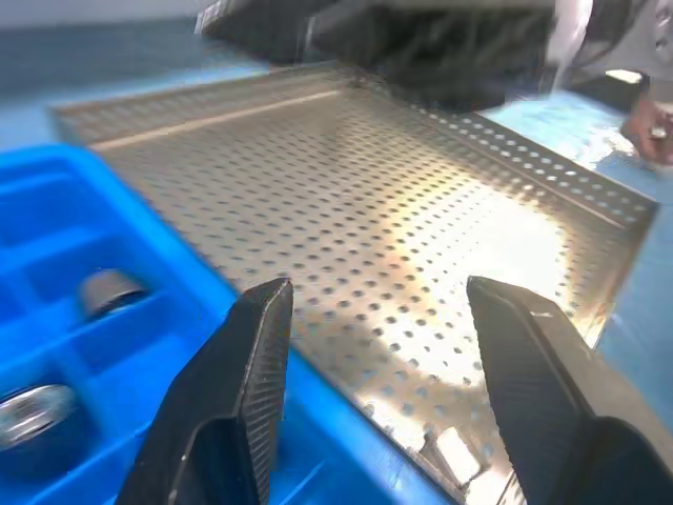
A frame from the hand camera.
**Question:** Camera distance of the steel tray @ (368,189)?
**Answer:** 0.381 meters, roughly.

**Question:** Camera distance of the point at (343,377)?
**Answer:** 0.230 meters, roughly.

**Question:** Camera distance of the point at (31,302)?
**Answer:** 0.207 meters, roughly.

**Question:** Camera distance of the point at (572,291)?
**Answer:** 0.324 meters, roughly.

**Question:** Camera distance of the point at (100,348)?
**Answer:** 0.189 meters, roughly.

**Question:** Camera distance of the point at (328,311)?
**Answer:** 0.265 meters, roughly.

